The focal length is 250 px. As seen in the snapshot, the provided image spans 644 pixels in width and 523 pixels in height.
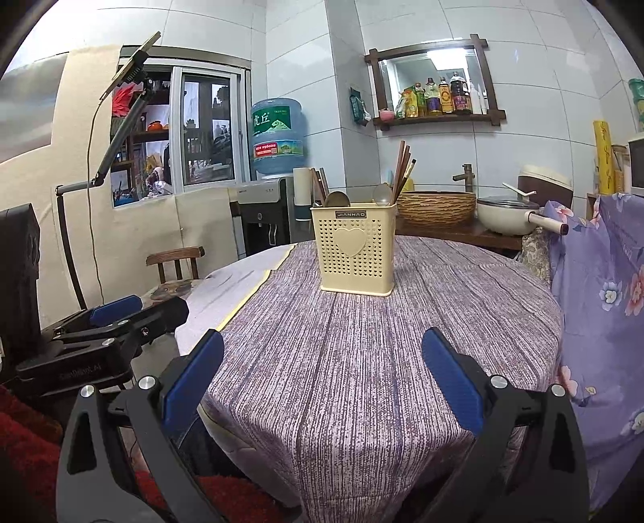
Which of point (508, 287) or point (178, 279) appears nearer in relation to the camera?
point (508, 287)

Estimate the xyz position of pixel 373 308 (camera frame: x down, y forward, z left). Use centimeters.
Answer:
(7.5, 37.2, -7.8)

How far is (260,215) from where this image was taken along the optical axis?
3.693 feet

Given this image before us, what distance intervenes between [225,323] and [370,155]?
1.23m

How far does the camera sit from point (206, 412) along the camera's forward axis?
9.52 inches

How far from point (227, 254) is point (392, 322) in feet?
3.48

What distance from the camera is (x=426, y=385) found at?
20.9 centimetres

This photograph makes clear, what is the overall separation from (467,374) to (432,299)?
33.4 cm

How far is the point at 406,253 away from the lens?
639 mm

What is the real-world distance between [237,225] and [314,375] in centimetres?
112.5

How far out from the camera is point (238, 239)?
4.106 ft

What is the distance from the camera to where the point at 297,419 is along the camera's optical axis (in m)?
0.19

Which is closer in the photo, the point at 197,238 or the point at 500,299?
the point at 500,299

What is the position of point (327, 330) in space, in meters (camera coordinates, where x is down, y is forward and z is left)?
(0.096, 0.330, -0.006)

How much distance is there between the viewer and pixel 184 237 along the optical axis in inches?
39.58

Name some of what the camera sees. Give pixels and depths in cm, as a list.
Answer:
- striped purple tablecloth [362, 342]: 29.5 cm

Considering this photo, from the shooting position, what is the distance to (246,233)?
4.063ft

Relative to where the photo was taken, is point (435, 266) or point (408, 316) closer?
point (408, 316)
